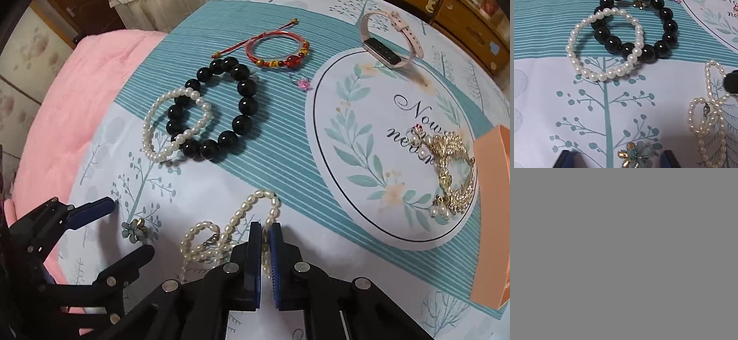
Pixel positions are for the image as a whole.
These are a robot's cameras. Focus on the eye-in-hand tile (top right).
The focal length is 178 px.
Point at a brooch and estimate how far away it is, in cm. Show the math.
Pixel: (636, 155)
Opposite edges: (617, 155), (653, 155)
Size in the image = 653 - 617 = 36 px
Actual size: about 2.7 cm
Distance = focal length * actual size / size in the image = 178 * 2.7 / 36 = 13.4 cm
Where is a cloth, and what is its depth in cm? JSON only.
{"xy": [521, 154], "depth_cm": 12.2}
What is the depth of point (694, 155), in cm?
12.8
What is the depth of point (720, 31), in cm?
17.7
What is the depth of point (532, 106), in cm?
13.6
